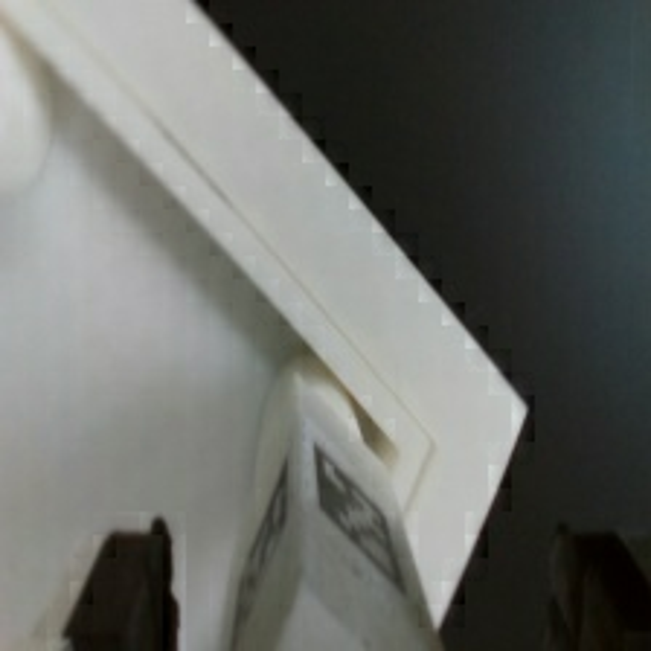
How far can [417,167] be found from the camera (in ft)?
0.503

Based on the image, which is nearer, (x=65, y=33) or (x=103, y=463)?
(x=65, y=33)

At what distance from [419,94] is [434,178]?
16 mm

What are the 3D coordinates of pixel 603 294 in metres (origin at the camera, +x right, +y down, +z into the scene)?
(0.096, -0.005, 0.163)

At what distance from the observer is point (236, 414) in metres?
0.154

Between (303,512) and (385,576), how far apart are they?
0.059ft

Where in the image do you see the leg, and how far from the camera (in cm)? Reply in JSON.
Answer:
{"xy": [326, 539], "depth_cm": 7.6}

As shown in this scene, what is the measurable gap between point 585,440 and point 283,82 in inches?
5.06

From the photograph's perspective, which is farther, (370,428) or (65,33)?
(370,428)

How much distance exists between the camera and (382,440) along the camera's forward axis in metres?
0.137

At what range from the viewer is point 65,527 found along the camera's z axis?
0.502ft

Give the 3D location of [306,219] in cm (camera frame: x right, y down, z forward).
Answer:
(-0.6, -1.5, 12.4)

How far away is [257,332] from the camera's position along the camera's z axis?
152 millimetres

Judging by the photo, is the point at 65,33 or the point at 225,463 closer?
the point at 65,33

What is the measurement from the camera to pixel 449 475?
134 millimetres

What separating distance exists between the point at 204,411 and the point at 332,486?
0.074m

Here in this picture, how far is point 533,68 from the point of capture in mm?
154

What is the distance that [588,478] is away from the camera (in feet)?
0.554
